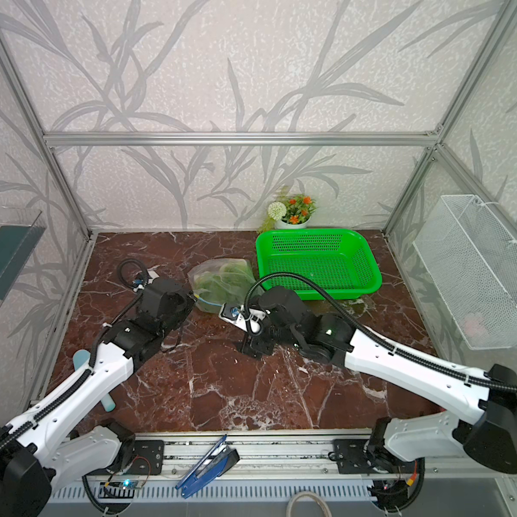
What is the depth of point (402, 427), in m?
0.61
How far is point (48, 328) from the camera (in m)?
1.02
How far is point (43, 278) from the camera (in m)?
1.00
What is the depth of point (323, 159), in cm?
104.8
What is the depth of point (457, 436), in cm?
47.2
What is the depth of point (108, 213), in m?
1.21
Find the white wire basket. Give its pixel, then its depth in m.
(497, 294), 0.637 m
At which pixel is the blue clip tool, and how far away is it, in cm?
(222, 455), 73.3 cm
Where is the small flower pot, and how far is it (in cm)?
(279, 224), 110.5 cm
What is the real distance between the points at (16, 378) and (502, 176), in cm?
136.2
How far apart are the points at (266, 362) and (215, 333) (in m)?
0.17
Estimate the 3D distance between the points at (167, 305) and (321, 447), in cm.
55.0
